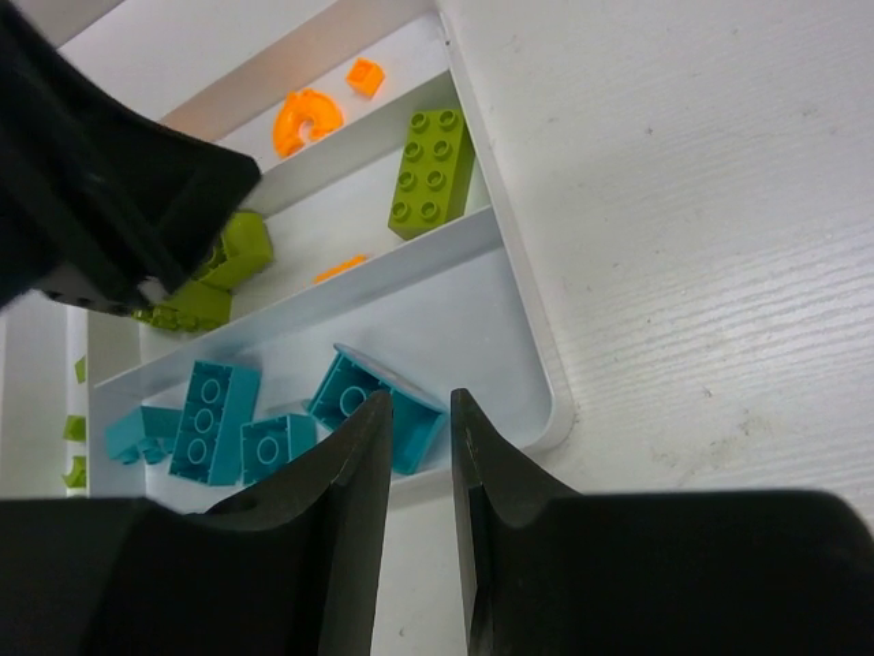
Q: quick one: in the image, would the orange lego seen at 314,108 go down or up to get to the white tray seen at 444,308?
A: down
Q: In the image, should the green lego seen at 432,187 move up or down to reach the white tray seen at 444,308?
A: down
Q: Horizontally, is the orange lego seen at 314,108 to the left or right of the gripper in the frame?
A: left
